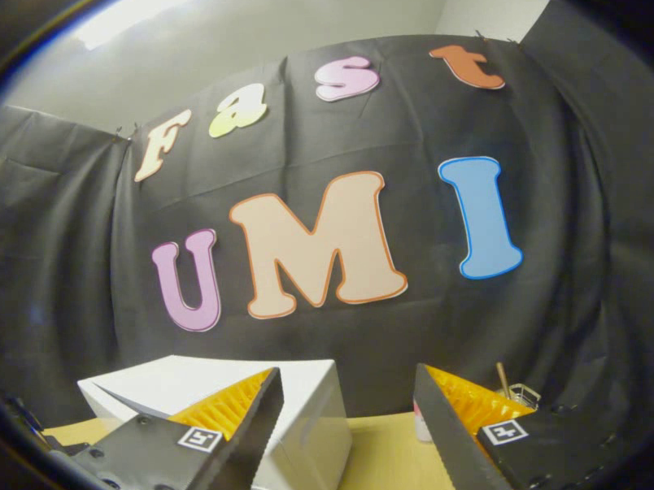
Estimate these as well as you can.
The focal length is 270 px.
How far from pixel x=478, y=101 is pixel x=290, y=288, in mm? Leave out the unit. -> 736
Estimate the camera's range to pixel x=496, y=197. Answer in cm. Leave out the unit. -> 47.8
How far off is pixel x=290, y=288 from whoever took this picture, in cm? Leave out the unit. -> 54.7
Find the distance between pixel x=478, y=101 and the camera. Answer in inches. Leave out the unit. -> 20.3
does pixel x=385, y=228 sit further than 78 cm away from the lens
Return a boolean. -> false
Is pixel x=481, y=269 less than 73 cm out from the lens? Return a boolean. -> true
